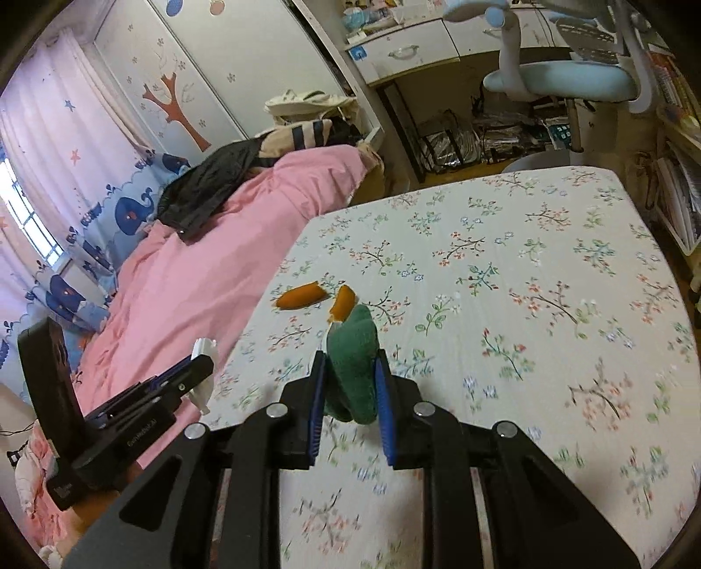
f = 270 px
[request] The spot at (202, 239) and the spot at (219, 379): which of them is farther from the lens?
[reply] the spot at (202, 239)
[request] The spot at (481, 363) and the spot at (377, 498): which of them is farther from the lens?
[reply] the spot at (481, 363)
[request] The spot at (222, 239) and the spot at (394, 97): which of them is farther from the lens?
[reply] the spot at (394, 97)
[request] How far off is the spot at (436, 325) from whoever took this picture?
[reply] 0.222 metres
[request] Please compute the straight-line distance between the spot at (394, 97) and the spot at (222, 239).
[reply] 1.285 metres
